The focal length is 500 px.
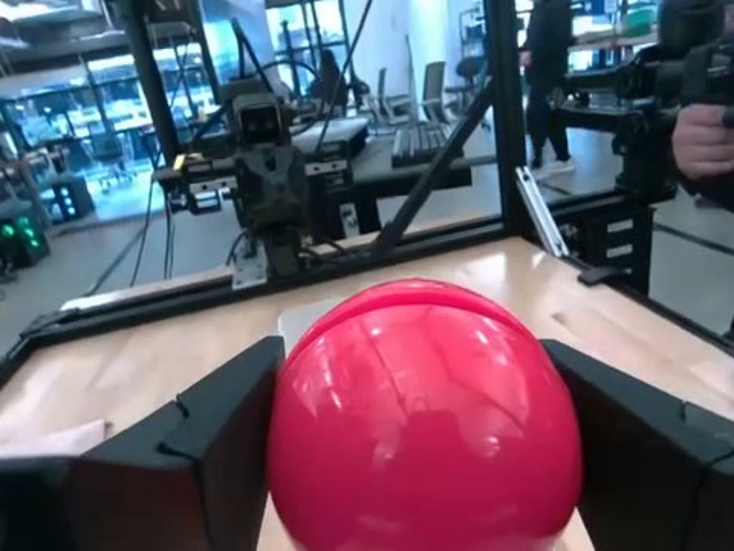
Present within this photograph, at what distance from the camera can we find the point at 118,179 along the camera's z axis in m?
5.19

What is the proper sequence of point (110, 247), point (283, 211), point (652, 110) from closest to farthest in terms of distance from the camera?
point (283, 211) → point (652, 110) → point (110, 247)

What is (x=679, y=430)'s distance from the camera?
65 millimetres

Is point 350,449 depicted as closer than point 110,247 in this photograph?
Yes

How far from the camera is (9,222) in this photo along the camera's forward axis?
4311mm

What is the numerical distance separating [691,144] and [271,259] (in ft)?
2.05

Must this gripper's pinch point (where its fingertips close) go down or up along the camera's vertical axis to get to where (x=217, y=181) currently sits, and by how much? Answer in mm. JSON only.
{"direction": "up", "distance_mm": 121}

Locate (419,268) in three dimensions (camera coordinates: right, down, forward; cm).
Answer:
(7.8, -1.0, 72.7)

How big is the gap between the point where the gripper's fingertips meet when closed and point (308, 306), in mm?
566

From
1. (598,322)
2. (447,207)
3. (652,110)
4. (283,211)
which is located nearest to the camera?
(598,322)

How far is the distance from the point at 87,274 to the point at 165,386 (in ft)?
12.61

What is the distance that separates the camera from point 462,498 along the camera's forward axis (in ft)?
0.22

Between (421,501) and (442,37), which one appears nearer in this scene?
(421,501)

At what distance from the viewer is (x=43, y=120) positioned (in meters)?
4.78

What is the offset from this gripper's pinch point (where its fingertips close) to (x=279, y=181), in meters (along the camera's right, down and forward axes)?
(-0.102, -0.117, 0.402)

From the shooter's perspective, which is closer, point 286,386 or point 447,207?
point 286,386

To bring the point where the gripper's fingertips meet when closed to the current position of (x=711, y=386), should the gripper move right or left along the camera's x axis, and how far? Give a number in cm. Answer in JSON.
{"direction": "right", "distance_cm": 26.6}

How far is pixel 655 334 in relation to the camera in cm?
47.0

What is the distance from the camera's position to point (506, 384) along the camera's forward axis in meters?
0.07

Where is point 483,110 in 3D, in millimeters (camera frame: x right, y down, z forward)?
(168, -236, 709)

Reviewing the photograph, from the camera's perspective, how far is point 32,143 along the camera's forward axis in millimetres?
4759

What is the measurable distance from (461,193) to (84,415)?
2.481ft

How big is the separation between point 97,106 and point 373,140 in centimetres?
448.8

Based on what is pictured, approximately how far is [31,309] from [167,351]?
3.37 m

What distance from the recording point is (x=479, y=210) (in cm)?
88.2

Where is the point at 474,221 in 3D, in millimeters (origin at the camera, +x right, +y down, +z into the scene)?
(181, -91, 828)

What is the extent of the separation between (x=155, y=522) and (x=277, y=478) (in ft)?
0.10
